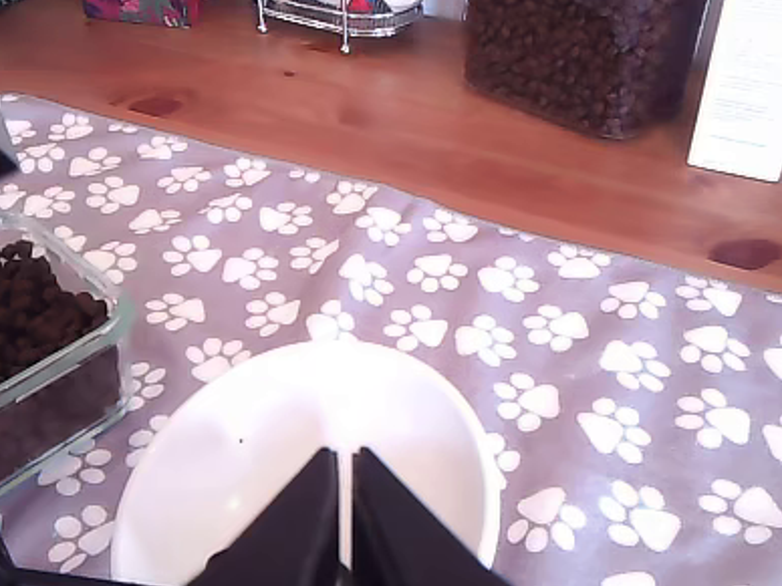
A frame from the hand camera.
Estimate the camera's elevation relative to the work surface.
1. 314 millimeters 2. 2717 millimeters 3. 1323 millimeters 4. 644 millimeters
1.
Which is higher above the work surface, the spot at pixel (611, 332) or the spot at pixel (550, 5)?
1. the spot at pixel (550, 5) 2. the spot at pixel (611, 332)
1.
